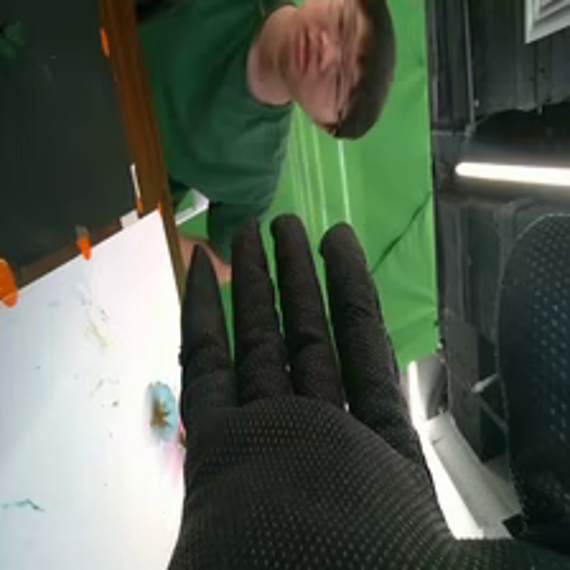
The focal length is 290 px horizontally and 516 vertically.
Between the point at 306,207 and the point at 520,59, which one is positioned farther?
the point at 520,59

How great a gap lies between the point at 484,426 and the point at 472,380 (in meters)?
0.348

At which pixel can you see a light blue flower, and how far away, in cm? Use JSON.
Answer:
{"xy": [161, 410], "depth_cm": 32.3}

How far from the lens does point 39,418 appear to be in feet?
0.593

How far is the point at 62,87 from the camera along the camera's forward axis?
0.248 meters

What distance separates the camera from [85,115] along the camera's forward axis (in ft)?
0.905

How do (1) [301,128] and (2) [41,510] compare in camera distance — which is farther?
(1) [301,128]

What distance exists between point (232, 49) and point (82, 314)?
55.3 cm

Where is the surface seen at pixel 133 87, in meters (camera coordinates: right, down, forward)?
(-0.215, -0.153, 0.397)

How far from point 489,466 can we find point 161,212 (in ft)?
12.619

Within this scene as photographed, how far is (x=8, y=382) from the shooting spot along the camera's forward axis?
16.5 centimetres

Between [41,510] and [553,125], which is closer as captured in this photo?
[41,510]

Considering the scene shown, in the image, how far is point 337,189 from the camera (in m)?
1.404

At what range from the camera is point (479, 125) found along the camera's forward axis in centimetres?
243.3

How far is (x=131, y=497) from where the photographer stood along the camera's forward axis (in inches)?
10.33

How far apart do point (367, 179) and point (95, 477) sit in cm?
137.4

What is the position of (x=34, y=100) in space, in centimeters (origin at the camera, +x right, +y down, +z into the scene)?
(-19.1, -7.7, 21.4)

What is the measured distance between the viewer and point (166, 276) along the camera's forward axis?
16.56 inches
